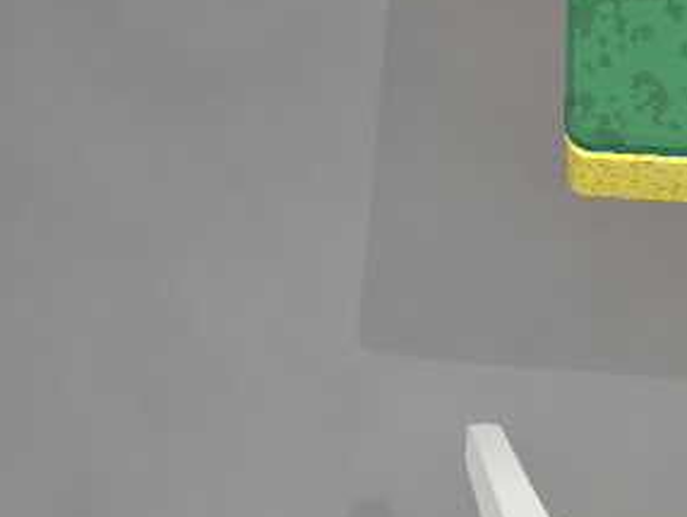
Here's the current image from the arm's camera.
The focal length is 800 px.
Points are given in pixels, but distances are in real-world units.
[request] what is distance between the spot at pixel [332, 61] and the spot at pixel [1, 371]
No need to be exact. Tell me briefly.
[reply] Estimated: 8 cm.
[request] what is distance of the spot at pixel [229, 510] to the camera
No need to be exact. Tell me briefly.
[reply] Depth: 12 cm.
[request] Could you tell me how far apart the spot at pixel [20, 208] and the spot at pixel [78, 426] really are? No need to be exact. Tell me briefly.
[reply] Just about 4 cm.
[request] Depth to the spot at pixel [20, 208], please. No need to be exact. Tell me briefly.
[reply] Roughly 14 cm from the viewpoint.
[request] How far off is the spot at pixel [78, 426] from whoever took this picture? No need to be exact. Tell me briefly.
[reply] Depth: 13 cm.
[request] Find the depth of the spot at pixel [332, 61]. No need to be exact. Answer in a sentence.
[reply] The spot at pixel [332, 61] sits about 13 cm away.
